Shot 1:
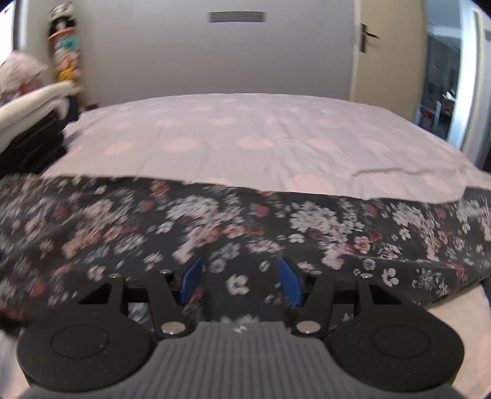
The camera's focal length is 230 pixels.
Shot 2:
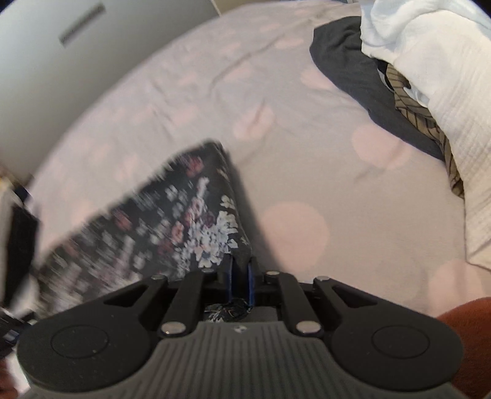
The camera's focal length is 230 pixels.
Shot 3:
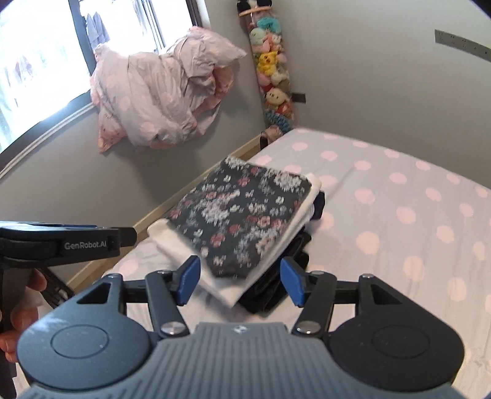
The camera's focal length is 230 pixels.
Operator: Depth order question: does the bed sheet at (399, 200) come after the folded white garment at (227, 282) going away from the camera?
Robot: yes
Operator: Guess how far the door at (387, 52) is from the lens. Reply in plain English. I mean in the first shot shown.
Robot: About 1.306 metres.
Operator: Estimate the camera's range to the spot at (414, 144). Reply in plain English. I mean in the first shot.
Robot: Depth: 0.504 metres.
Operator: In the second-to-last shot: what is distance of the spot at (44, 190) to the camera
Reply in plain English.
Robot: Approximately 0.618 metres.
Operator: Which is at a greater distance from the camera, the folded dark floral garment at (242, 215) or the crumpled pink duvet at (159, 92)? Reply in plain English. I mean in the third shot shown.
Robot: The crumpled pink duvet is the farther one.
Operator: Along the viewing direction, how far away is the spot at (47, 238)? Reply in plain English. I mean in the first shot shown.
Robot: About 0.193 metres.
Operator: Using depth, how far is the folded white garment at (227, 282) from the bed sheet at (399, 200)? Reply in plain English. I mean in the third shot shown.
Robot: I'd say 0.601 metres.
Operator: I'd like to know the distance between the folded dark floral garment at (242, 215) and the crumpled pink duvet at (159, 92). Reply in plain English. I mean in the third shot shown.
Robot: Close to 0.988 metres.
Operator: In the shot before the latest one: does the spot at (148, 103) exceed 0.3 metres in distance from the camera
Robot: yes
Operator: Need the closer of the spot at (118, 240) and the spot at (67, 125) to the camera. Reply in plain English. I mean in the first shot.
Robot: The nearer one is the spot at (118, 240).
